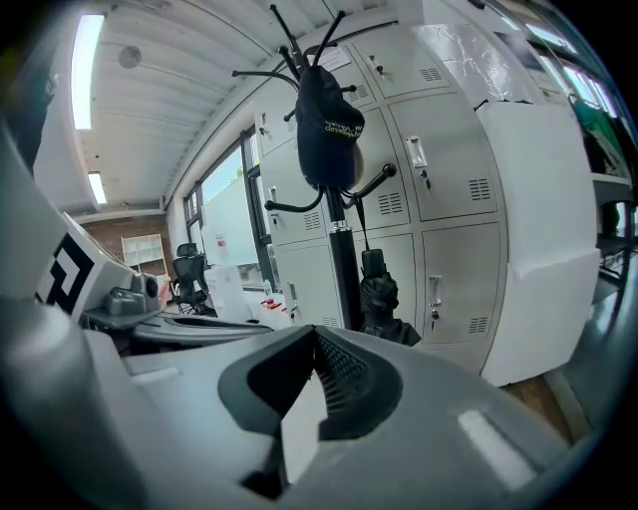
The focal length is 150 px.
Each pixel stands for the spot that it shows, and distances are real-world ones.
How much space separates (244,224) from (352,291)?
194.8 cm

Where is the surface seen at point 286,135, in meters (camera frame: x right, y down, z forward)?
(-0.134, -0.503, 0.553)

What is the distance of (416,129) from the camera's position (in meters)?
0.34

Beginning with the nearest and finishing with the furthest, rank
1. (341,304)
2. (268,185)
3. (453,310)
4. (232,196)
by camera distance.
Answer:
(341,304), (453,310), (268,185), (232,196)

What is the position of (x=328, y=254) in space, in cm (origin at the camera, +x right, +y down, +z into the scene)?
(4.1, 1.0, 56.7)

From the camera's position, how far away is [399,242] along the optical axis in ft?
1.44

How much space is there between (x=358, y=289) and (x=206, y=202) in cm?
313.0

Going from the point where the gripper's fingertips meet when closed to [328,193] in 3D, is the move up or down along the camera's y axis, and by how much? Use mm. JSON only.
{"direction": "up", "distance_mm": 172}

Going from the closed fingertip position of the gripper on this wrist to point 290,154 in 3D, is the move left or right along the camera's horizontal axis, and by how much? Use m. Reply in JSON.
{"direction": "left", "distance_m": 0.106}

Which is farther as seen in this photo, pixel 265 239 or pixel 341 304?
pixel 265 239

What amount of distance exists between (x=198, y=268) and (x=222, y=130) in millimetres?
1895

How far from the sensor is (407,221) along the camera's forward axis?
41.7 centimetres

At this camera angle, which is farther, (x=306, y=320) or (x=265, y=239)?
(x=265, y=239)

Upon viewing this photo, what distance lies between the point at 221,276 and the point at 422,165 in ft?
5.64

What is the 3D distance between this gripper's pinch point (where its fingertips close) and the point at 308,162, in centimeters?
26.2

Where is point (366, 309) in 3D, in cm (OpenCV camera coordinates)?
(9.2, 10.9, 26.8)

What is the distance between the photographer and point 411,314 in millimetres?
450

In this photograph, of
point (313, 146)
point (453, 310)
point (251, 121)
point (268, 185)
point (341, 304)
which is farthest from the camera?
point (251, 121)

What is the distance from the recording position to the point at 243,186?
69.82 inches

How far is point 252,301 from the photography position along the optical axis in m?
1.61

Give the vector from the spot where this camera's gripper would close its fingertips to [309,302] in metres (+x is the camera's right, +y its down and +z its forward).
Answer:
(-0.029, 0.172, 0.542)

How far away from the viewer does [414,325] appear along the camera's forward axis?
44.8 centimetres

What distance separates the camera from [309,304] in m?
0.65

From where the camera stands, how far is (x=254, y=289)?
1826mm

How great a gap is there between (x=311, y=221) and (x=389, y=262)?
0.32m

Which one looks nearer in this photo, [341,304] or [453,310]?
[341,304]

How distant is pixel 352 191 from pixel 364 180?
54 millimetres
